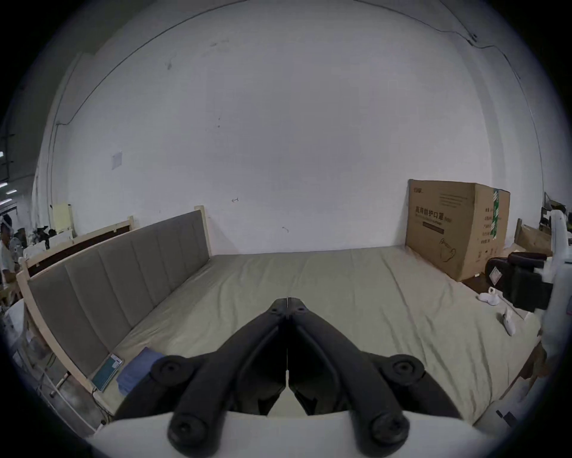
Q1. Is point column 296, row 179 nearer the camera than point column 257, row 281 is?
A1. No.

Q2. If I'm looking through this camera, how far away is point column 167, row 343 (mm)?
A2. Roughly 393 mm.

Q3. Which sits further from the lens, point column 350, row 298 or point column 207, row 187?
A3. Point column 207, row 187.

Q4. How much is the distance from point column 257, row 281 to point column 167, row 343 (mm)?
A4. Roughly 503 mm.

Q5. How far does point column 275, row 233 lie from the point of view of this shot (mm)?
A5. Roughly 1154 mm.

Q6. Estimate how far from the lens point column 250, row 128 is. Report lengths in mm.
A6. Roughly 981 mm.

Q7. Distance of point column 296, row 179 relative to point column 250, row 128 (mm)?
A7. Roughly 474 mm.

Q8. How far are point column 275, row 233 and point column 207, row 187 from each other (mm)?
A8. Roughly 587 mm.

